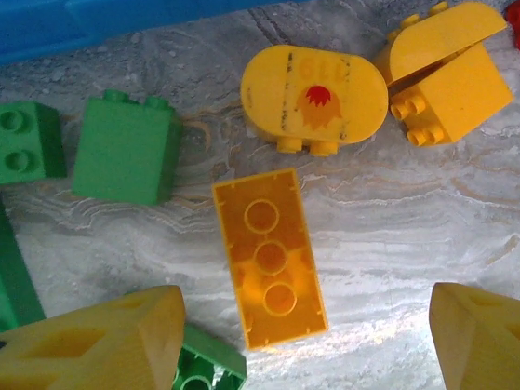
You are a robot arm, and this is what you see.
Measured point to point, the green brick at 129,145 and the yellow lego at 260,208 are 6 cm apart.
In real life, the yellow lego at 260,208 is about 6 cm long.
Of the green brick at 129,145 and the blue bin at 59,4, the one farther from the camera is the green brick.
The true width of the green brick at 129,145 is 4 cm.
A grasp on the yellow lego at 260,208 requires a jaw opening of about 3 cm.
